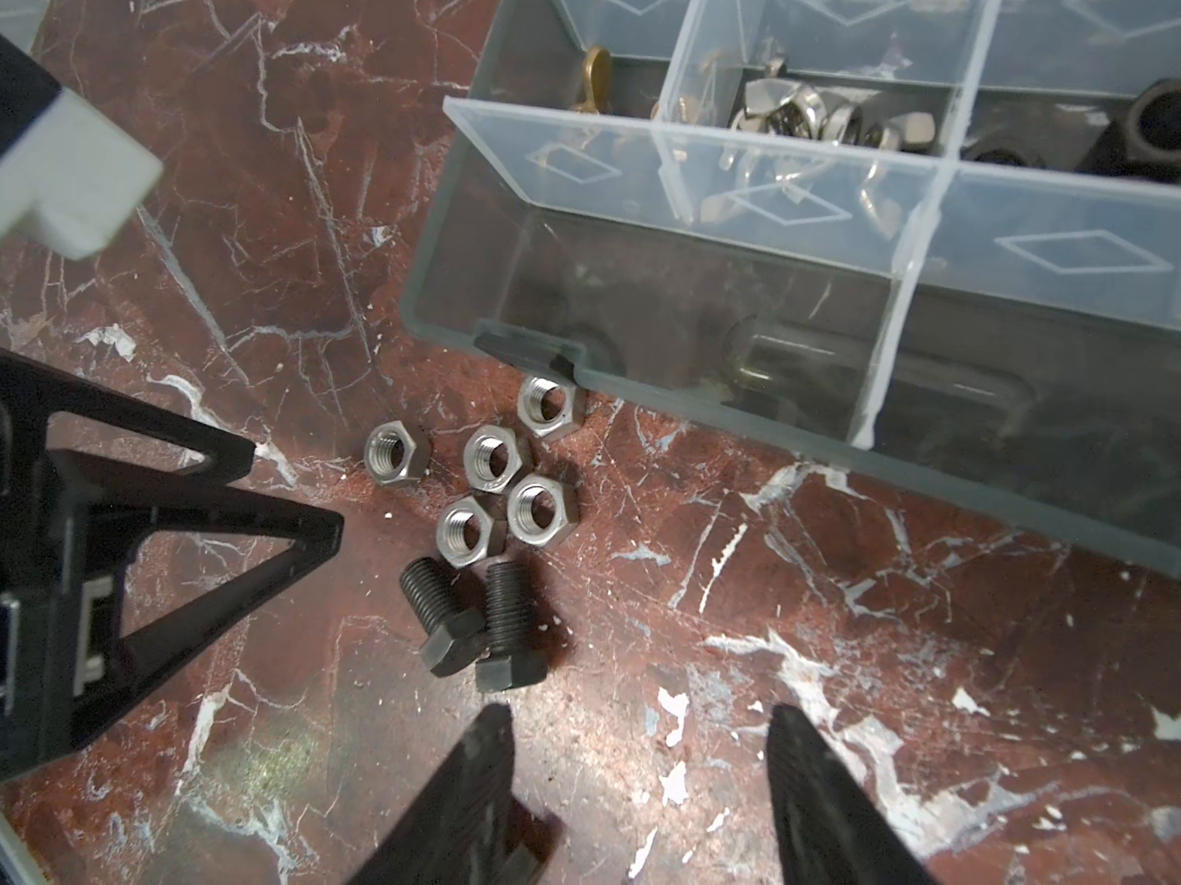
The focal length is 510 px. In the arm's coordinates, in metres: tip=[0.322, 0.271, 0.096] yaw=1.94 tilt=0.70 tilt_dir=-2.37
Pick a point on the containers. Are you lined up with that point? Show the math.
Containers: pixel (711, 311)
Going straight down, the gripper lands at: (707, 636)
Error right in the picture ≈ 0.005 m
Error up in the picture ≈ 0.108 m
Picture right, in the arm's axes = (cos(yaw), sin(yaw)) = (cos(1.94), sin(1.94)) = (-0.361, 0.933)
Picture up, in the arm's axes = (-sin(yaw), cos(yaw)) = (-0.933, -0.361)
Move = error right * picture right + error up * picture up = 0.005 * (-0.361, 0.933) + 0.108 * (-0.933, -0.361) = (-0.103, -0.034) m
Target = tip + move = (0.322, 0.271) + (-0.103, -0.034) = (0.219, 0.237) m
Distance to move = sqrt((-0.103)^2 + (-0.034)^2) = 0.108 m
Lined up (within 0.02 m)? 0.108 >= 0.02, so no
